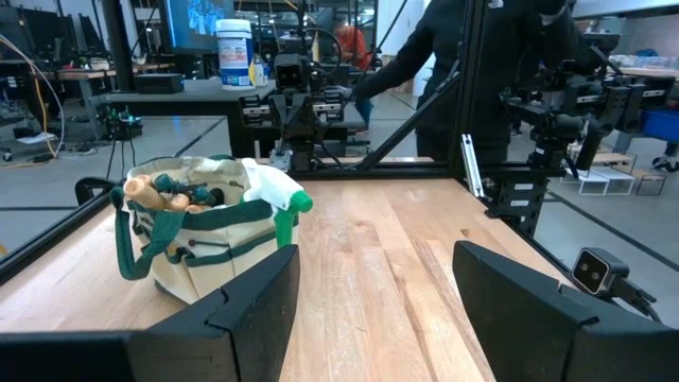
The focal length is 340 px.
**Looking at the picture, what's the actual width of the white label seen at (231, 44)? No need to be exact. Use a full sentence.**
The real width of the white label seen at (231, 44) is roughly 81 mm.

